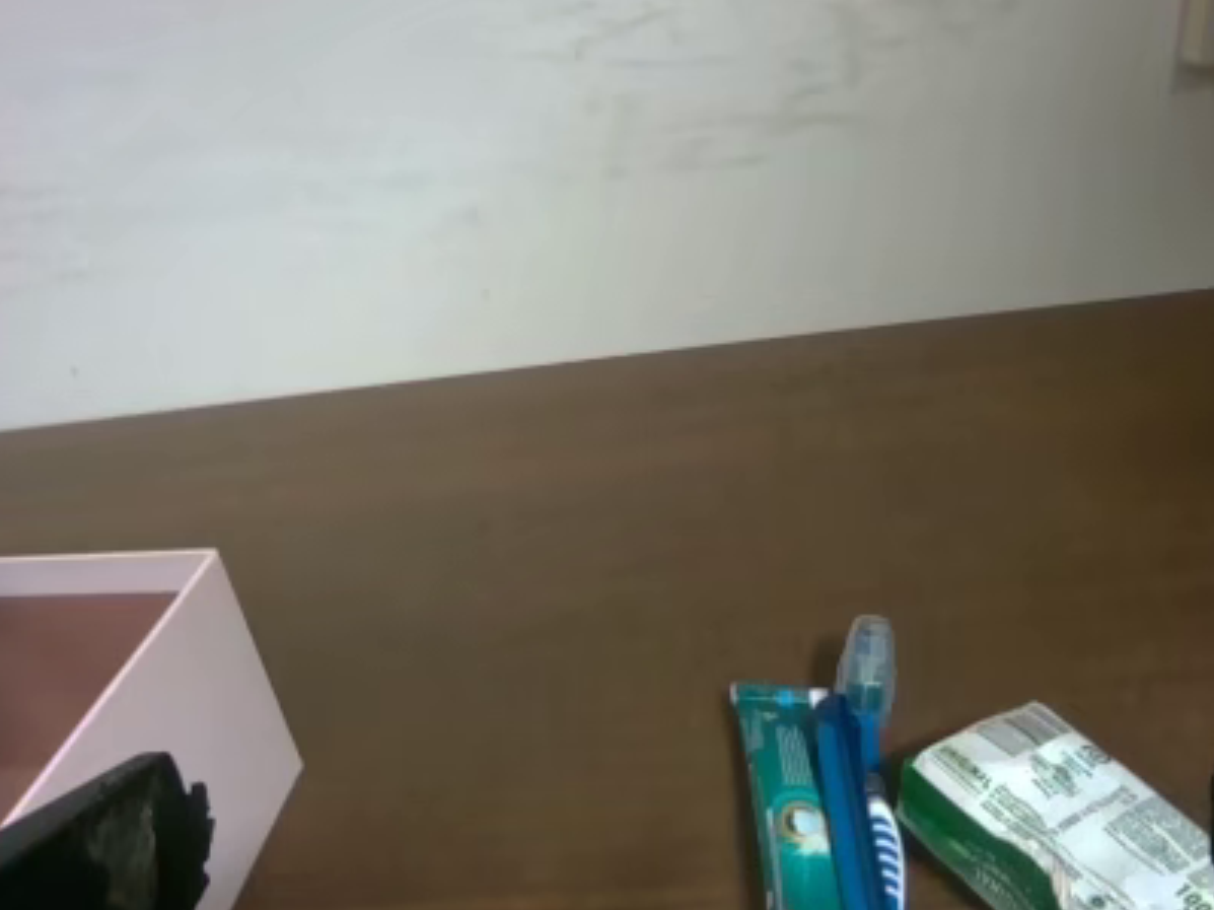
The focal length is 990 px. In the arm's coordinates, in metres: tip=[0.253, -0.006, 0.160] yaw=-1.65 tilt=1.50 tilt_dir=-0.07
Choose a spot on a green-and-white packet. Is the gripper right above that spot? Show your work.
Green-and-white packet: pixel (1081, 856)
Going straight down, the gripper lands: below the image
Gap right in the image ≈ 0.090 m
Gap up in the image ≈ 0.099 m
Image right, in the arm's axes = (cos(yaw), sin(yaw)) = (cos(-1.65), sin(-1.65)) = (-0.079, -0.997)
Image up, in the arm's axes = (-sin(yaw), cos(yaw)) = (0.997, -0.079)
Move = gap right × image right + gap up × image up = 0.090 × (-0.079, -0.997) + 0.099 × (0.997, -0.079) = (0.092, -0.098) m
Target = tip + move = (0.253, -0.006) + (0.092, -0.098) = (0.345, -0.104) m
Length of the move = √(0.092² + (-0.098)²) = 0.134 m
Lined up (within 0.02 m)? 0.134 ≥ 0.02, so no
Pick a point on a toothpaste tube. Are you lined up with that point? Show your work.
Toothpaste tube: pixel (777, 707)
Going straight down, the gripper lands: below the image
Gap right in the image ≈ 0.022 m
Gap up in the image ≈ 0.179 m
Image right, in the arm's axes = (cos(yaw), sin(yaw)) = (cos(-1.65), sin(-1.65)) = (-0.079, -0.997)
Image up, in the arm's axes = (-sin(yaw), cos(yaw)) = (0.997, -0.079)
Move = gap right × image right + gap up × image up = 0.022 × (-0.079, -0.997) + 0.179 × (0.997, -0.079) = (0.177, -0.036) m
Target = tip + move = (0.253, -0.006) + (0.177, -0.036) = (0.430, -0.042) m
Length of the move = √(0.177² + (-0.036)²) = 0.181 m
Lined up (within 0.02 m)? 0.181 ≥ 0.02, so no
